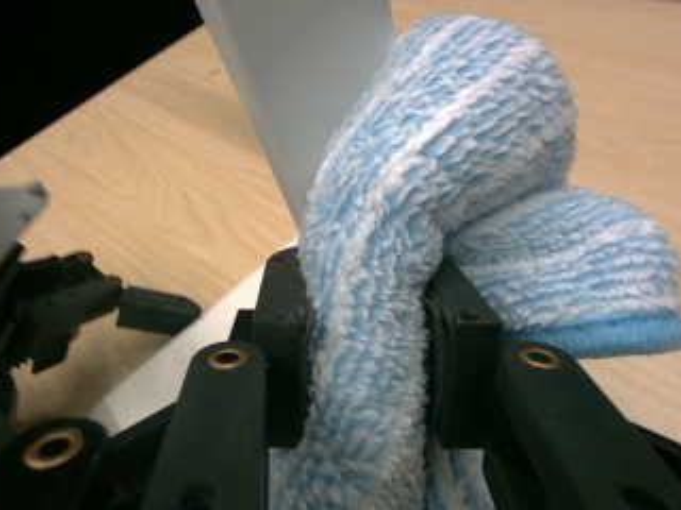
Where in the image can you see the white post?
(299,73)

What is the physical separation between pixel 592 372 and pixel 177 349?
0.193 metres

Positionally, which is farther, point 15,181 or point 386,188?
point 15,181

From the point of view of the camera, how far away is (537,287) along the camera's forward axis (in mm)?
91

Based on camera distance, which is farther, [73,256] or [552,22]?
[552,22]

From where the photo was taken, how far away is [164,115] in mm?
422

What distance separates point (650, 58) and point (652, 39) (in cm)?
2.5

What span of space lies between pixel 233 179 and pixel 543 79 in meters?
0.282

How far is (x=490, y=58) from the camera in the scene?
0.259 ft

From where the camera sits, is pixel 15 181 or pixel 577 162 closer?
pixel 577 162

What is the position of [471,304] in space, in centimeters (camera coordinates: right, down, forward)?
(2.1, 0.8, 7.7)

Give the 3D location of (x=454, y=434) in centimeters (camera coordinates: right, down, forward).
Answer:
(1.8, 2.9, 7.6)

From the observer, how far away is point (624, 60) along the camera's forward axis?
1.076ft

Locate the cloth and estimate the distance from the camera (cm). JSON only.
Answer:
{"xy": [460, 139], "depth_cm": 7.7}

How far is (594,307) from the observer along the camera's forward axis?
0.286ft

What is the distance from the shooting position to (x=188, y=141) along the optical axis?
38.4cm

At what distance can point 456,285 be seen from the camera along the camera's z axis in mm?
84

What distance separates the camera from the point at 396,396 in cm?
7.4

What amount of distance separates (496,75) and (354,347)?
51 mm
